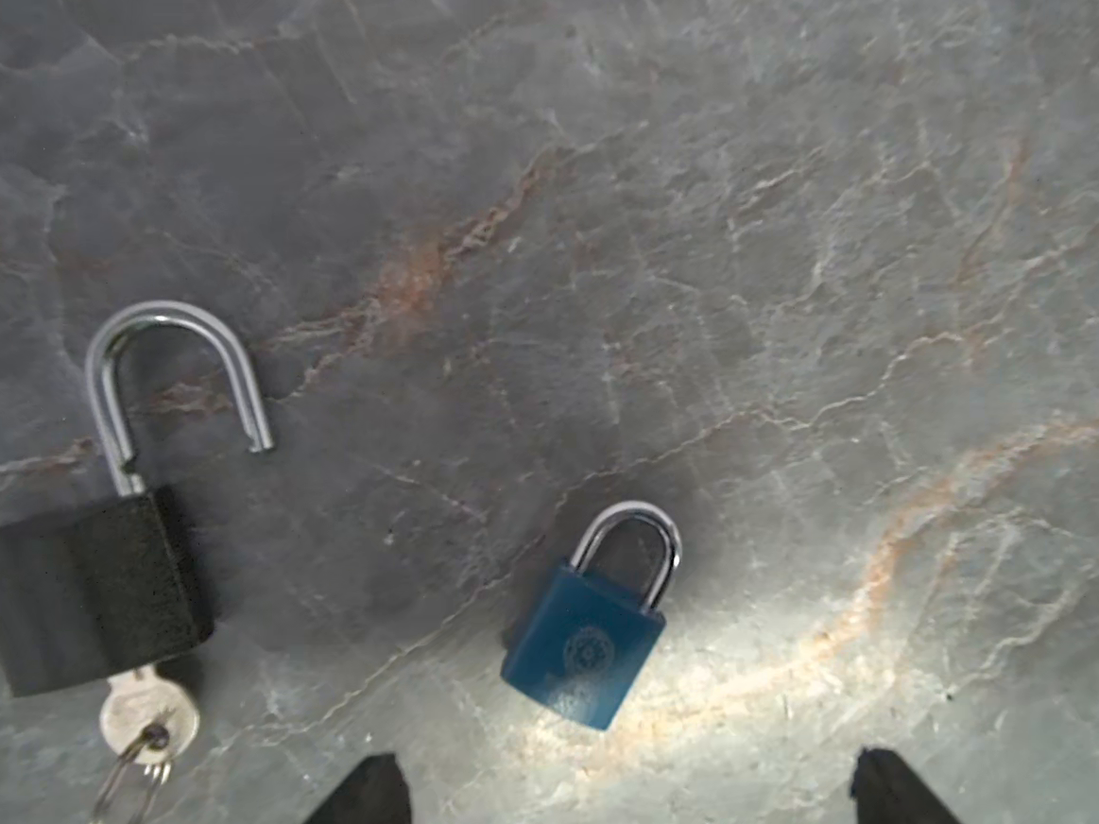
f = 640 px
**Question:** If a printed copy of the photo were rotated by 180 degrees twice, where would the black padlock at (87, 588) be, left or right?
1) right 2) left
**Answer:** 2) left

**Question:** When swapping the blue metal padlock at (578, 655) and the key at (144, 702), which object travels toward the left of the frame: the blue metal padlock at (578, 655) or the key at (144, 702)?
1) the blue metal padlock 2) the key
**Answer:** 1) the blue metal padlock

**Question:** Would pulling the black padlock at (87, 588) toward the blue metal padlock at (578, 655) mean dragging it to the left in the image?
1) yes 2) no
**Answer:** 2) no

